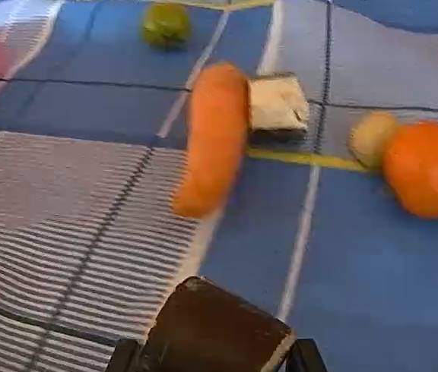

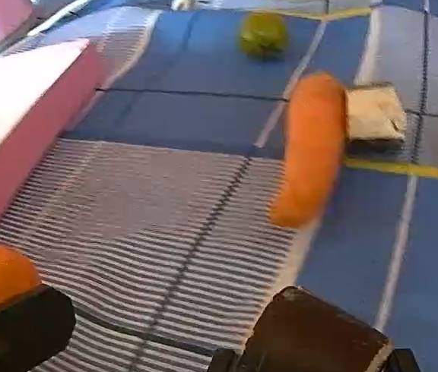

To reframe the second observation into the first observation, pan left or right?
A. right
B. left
A
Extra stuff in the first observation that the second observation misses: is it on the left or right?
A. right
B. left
A
